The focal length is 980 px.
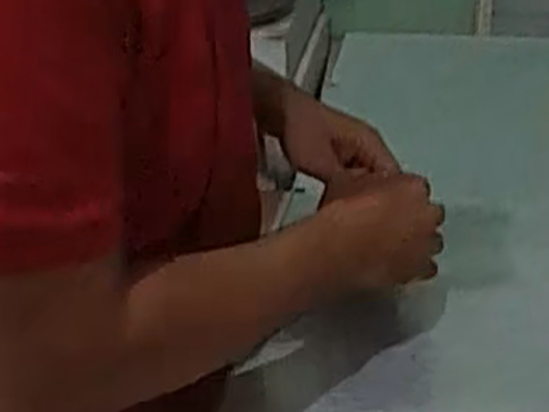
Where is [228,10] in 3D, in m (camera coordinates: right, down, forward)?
(-0.034, -0.147, 0.742)

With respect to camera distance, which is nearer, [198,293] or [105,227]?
[105,227]

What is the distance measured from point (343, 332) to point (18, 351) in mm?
294

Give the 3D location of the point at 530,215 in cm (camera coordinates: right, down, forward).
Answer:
(24.2, 0.9, 91.8)

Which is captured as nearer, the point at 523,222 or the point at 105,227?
the point at 105,227

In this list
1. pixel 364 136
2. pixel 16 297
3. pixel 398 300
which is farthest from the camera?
pixel 364 136

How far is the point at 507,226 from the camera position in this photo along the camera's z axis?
35.72 inches

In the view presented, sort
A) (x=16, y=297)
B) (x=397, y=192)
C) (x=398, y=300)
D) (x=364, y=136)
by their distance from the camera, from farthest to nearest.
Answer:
(x=364, y=136), (x=398, y=300), (x=397, y=192), (x=16, y=297)

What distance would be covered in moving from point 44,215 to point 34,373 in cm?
9.7

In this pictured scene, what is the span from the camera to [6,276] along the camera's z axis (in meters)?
0.51

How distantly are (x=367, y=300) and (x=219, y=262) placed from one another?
0.17 meters

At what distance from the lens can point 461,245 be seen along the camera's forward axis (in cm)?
86.1

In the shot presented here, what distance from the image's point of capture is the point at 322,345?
759mm

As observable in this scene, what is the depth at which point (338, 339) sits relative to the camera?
0.76 metres

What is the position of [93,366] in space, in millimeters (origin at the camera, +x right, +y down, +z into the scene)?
(-100, 89, 543)

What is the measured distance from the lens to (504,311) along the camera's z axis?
801mm

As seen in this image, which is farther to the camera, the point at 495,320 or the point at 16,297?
the point at 495,320

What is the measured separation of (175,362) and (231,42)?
12.06 inches

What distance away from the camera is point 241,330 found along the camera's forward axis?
0.60 m

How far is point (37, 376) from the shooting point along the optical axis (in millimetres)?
550

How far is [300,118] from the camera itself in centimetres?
82.3

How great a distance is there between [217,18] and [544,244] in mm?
366

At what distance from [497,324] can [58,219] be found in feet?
1.33
